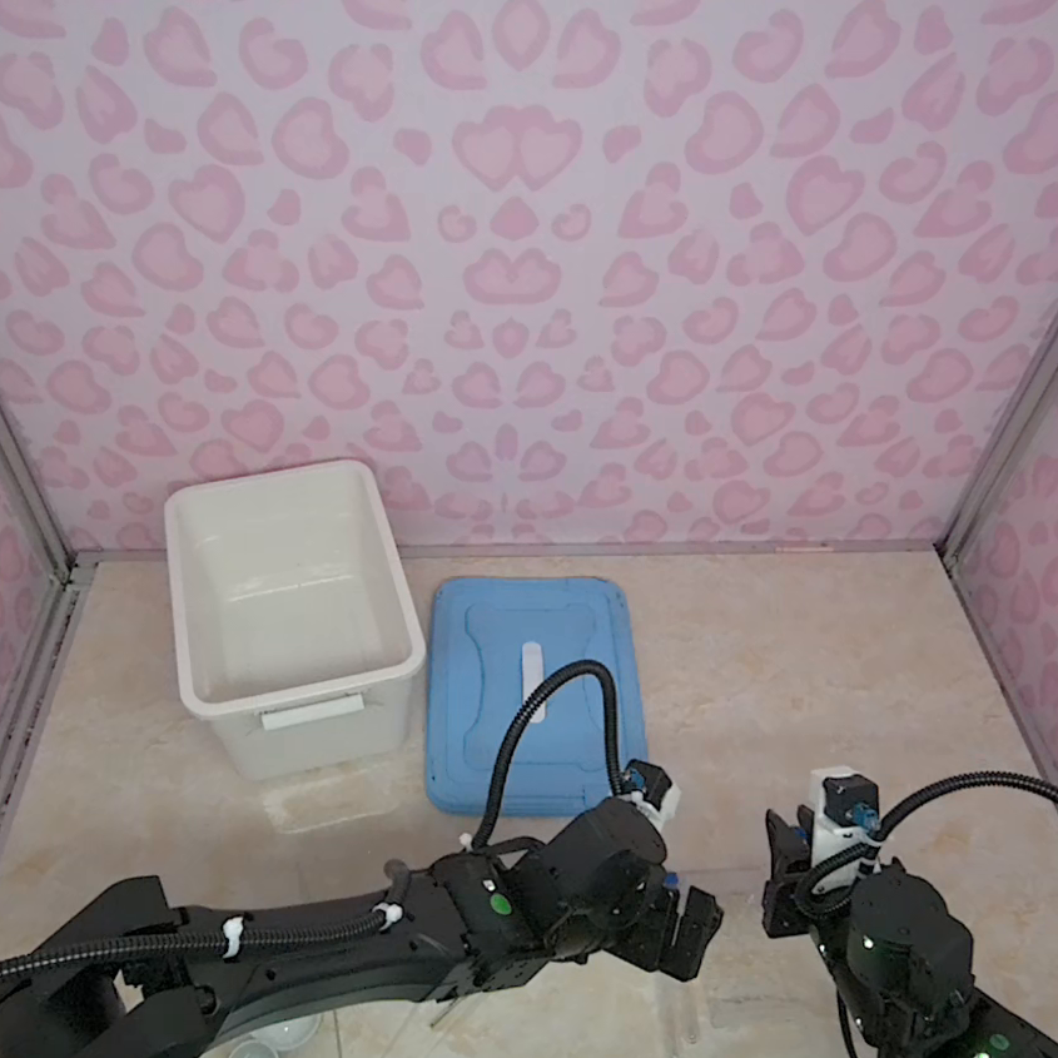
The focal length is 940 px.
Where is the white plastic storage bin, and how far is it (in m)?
(294, 626), 1.154 m
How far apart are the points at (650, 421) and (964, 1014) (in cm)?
71.8
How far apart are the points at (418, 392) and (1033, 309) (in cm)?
67.5
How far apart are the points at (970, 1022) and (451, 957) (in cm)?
34.6
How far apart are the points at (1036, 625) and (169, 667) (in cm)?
99.3
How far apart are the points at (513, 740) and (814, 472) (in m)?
0.742
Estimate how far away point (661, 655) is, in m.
1.126
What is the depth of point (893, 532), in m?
1.251
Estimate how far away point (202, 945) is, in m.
0.467
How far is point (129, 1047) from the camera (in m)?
0.425
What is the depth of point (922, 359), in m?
1.059
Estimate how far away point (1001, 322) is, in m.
1.017
